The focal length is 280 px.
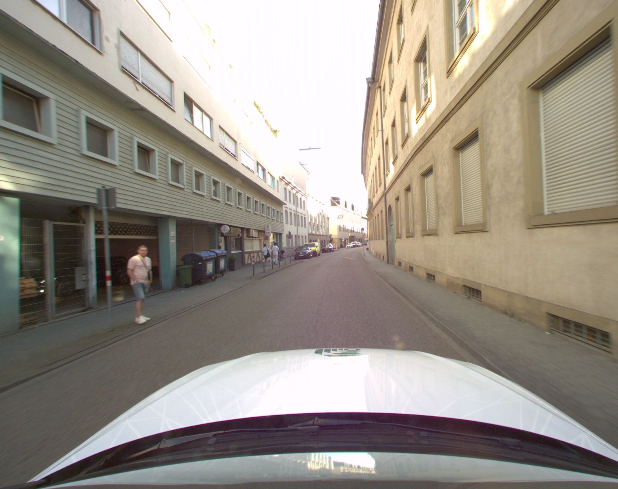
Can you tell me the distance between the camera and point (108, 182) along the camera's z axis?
9021mm

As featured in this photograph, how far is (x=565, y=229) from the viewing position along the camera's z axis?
3.60m

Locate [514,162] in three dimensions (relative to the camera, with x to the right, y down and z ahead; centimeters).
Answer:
(361, -141, 459)

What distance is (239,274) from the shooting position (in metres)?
15.5

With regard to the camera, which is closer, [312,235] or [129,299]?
[129,299]

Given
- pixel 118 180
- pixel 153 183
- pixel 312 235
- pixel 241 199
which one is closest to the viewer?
pixel 118 180

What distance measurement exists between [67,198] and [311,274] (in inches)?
371

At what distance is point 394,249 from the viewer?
1650cm

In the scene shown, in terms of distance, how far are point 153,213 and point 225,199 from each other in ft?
21.5

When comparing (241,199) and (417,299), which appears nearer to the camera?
(417,299)

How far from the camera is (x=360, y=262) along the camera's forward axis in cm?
2113

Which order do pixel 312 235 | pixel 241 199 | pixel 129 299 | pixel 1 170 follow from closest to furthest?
1. pixel 1 170
2. pixel 129 299
3. pixel 241 199
4. pixel 312 235

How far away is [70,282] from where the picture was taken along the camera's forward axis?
8183mm

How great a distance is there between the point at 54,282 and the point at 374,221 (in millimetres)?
24648

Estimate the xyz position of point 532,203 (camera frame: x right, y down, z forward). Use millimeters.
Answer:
(3655, -663, 4241)

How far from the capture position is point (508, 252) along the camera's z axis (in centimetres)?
493

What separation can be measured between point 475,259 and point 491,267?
702mm

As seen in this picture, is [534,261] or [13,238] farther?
[13,238]

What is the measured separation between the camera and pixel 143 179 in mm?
10545

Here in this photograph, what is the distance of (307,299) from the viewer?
25.5 feet

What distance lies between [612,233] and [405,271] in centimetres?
970

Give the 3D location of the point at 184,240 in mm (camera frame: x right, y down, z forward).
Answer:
(-7310, -253, 17441)

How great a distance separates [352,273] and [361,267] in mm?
3662
